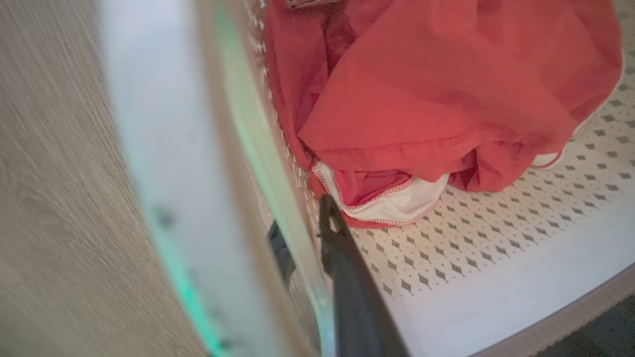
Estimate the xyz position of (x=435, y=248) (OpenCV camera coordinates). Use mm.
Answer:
(76, 50, 153)

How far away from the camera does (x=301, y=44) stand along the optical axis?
0.411 ft

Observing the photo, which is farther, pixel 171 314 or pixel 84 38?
pixel 171 314

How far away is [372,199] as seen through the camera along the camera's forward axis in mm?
150

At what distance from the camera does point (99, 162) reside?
0.667 feet

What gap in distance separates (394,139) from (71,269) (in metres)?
0.334

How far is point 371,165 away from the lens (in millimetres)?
133

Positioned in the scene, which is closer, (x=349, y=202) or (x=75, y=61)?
(x=349, y=202)

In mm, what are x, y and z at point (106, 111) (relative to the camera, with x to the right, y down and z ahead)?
(-170, -48, 193)

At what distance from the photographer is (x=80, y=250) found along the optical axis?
0.231 meters

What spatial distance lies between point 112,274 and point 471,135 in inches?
13.53

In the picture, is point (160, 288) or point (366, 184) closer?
point (366, 184)

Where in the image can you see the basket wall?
(297, 198)

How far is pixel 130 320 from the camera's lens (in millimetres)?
273

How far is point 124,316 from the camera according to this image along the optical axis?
0.884 feet

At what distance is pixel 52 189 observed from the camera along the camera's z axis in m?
0.205

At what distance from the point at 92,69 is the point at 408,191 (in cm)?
25.3

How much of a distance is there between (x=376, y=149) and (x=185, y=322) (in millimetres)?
313
